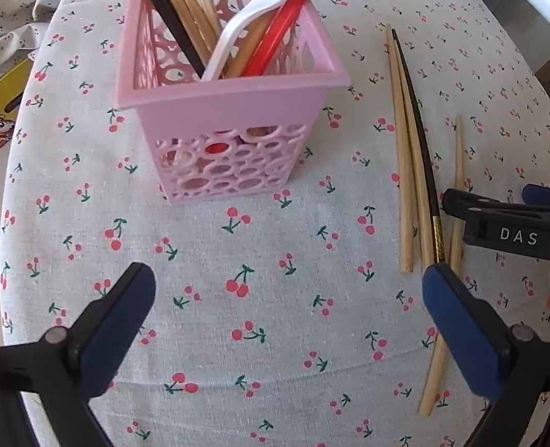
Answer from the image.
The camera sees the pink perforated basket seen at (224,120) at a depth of 11 centimeters.
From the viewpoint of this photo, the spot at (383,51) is 25 centimeters away.
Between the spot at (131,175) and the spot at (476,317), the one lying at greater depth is the spot at (131,175).
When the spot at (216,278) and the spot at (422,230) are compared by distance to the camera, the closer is the spot at (216,278).
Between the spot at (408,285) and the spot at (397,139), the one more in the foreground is the spot at (408,285).
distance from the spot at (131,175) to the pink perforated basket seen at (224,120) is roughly 10 centimeters
